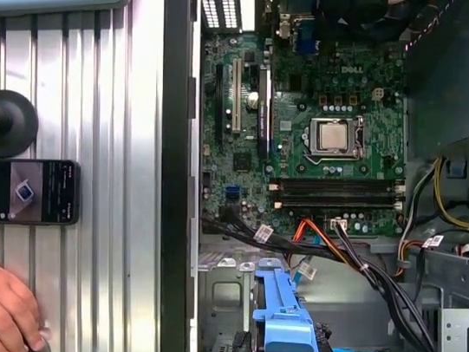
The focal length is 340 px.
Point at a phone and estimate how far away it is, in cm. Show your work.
Position in the image: (29, 191)
Edge pixels: (31, 159), (31, 224)
Apparent size = 224 - 159 = 65 px
True size ≈ 7.8 cm
Distance from the camera = focal length · true size / apparent size = 340 · 7.8 / 65 = 40.8 cm
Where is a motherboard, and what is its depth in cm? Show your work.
Position in the image: (303, 129)
Edge pixels: (301, 216), (305, 52)
Apparent size = √((305 - 301)² + (216 - 52)²) = 164 px
True size ≈ 19.9 cm
Distance from the camera = focal length · true size / apparent size = 340 · 19.9 / 164 = 41.3 cm
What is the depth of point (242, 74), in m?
0.41
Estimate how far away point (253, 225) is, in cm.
40.9
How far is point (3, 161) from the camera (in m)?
0.42
